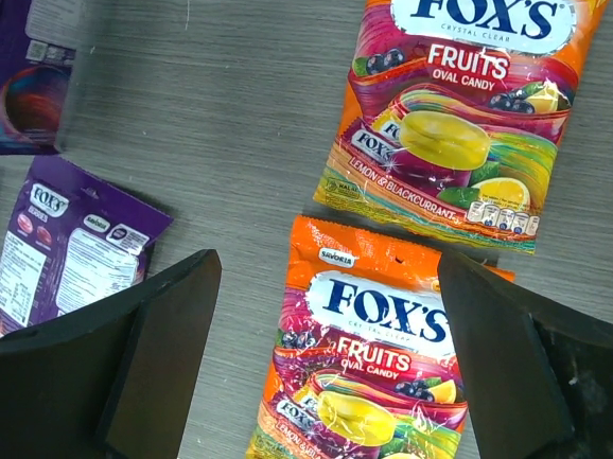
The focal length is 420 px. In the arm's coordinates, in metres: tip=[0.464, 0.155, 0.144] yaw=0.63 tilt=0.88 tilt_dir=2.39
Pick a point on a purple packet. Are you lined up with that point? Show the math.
Purple packet: at (81, 236)
Where the gripper would land if lowered vertically: (370, 235)
Gap right in the picture ≈ -0.203 m
Gap up in the picture ≈ -0.004 m
Picture right, in the arm's axes = (cos(yaw), sin(yaw)) = (cos(0.63), sin(0.63)) = (0.808, 0.589)
Picture up, in the arm's axes = (-sin(yaw), cos(yaw)) = (-0.589, 0.808)
Move = gap right × picture right + gap up × picture up = -0.203 × (0.808, 0.589) + (-0.004) × (-0.589, 0.808) = (-0.162, -0.123) m
Target = tip + move = (0.464, 0.155) + (-0.162, -0.123) = (0.302, 0.032) m
Length of the move = √((-0.162)² + (-0.123)²) = 0.203 m
Lined up (within 0.02 m)? 0.203 ≥ 0.02, so no
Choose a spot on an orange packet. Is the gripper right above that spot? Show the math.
Orange packet: at (474, 37)
Where the gripper would land if lowered vertically: (370, 235)
Gap right in the picture ≈ 0.060 m
Gap up in the picture ≈ 0.112 m
Picture right, in the arm's axes = (cos(yaw), sin(yaw)) = (cos(0.63), sin(0.63)) = (0.808, 0.589)
Picture up, in the arm's axes = (-sin(yaw), cos(yaw)) = (-0.589, 0.808)
Move = gap right × picture right + gap up × picture up = 0.060 × (0.808, 0.589) + 0.112 × (-0.589, 0.808) = (-0.017, 0.126) m
Target = tip + move = (0.464, 0.155) + (-0.017, 0.126) = (0.447, 0.281) m
Length of the move = √((-0.017)² + 0.126²) = 0.127 m
Lined up (within 0.02 m)? 0.127 ≥ 0.02, so no
